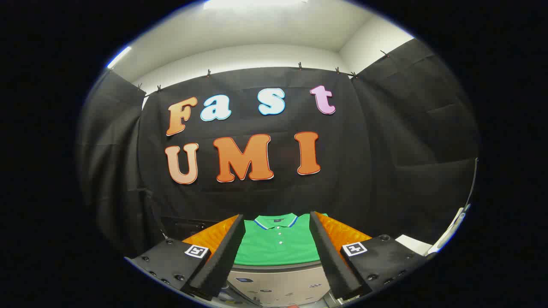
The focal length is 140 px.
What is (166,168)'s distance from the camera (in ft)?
2.688

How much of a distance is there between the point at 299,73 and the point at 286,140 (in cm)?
69.4

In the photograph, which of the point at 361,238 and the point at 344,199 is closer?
the point at 361,238

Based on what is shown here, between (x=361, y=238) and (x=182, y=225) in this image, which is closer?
(x=361, y=238)

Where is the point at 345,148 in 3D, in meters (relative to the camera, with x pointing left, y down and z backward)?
(-0.484, -0.094, -0.922)

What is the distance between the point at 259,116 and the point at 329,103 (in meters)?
0.546

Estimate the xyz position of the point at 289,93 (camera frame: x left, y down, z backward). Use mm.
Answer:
(-88, -559, -924)

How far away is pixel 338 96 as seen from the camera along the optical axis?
0.953 meters

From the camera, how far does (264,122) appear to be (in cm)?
89.3

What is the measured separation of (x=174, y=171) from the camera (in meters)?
0.817

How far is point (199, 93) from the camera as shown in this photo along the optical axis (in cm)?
88.7

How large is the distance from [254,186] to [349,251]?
83.6cm

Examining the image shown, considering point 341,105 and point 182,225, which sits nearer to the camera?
point 182,225

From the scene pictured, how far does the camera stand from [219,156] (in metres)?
0.849

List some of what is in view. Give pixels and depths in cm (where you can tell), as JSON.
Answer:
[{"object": "folded green polo shirt", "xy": [276, 243], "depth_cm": 34.3}, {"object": "pale grey panel", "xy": [278, 284]}]

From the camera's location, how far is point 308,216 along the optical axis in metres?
0.509

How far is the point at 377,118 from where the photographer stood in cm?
83.8

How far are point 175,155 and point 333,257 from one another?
109.7 centimetres
